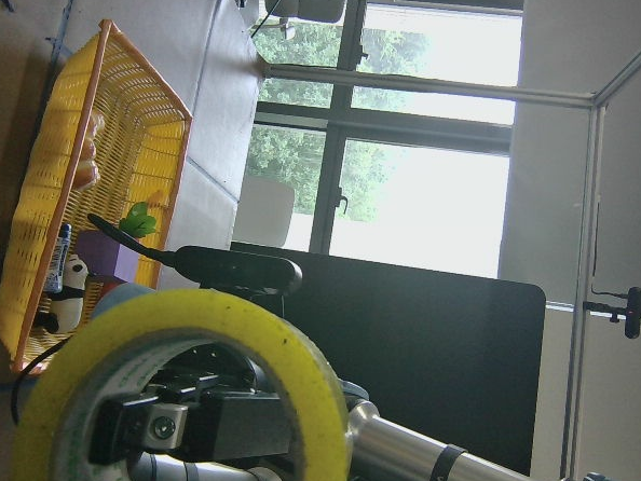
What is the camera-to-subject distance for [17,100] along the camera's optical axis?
53.9 centimetres

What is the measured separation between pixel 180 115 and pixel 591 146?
41.55 inches

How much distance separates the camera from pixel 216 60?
108.5 cm

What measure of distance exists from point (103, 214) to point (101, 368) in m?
0.594

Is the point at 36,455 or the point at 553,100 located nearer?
the point at 36,455

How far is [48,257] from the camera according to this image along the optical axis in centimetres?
51.9

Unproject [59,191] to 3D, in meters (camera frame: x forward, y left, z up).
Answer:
(0.534, 0.275, 0.052)

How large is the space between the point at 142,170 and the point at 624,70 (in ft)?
3.560

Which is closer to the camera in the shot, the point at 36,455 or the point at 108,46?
the point at 36,455

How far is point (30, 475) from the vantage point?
180 millimetres

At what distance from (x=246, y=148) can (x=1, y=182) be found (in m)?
0.889

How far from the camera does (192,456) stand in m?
0.232

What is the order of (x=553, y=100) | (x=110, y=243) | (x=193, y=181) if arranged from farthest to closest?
(x=553, y=100), (x=193, y=181), (x=110, y=243)

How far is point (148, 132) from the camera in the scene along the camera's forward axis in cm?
80.7

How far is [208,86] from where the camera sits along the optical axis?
41.88 inches

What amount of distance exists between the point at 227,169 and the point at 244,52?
30.1 cm

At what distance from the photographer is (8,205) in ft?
1.797

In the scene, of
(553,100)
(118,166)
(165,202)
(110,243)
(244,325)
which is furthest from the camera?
(553,100)

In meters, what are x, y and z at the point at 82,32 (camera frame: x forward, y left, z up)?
(0.630, 0.297, 0.260)

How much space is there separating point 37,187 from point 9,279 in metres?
0.102

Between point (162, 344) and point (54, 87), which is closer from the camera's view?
point (162, 344)

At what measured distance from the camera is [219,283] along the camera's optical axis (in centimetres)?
35.6

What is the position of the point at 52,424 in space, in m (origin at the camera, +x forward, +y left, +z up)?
(0.180, 0.095, -0.066)
